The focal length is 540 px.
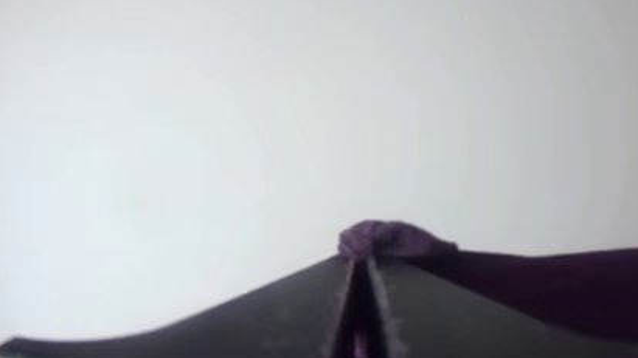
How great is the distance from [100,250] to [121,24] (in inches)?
14.38

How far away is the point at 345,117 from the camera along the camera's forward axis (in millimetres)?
801

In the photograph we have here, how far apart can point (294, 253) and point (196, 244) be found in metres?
0.153

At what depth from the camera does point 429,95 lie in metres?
0.798

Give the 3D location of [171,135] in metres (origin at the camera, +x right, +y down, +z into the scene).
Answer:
(-0.228, -0.064, 0.804)

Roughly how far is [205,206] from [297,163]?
0.516 ft

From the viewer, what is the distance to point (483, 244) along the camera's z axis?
0.816 meters

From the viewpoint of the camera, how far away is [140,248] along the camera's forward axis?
2.692 feet

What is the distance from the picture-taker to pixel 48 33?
0.786 m

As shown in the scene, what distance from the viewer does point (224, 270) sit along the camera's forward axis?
2.696 ft

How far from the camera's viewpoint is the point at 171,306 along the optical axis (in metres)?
0.828

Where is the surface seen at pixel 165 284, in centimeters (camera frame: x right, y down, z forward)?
(-24.7, 17.2, 82.6)

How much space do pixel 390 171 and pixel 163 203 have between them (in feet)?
1.162

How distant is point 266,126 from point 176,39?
197 mm

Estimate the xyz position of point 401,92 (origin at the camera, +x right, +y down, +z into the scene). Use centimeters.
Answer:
(12.4, -13.1, 79.7)

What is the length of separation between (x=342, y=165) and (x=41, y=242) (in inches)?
20.69

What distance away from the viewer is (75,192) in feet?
2.665

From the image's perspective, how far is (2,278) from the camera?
0.827 m
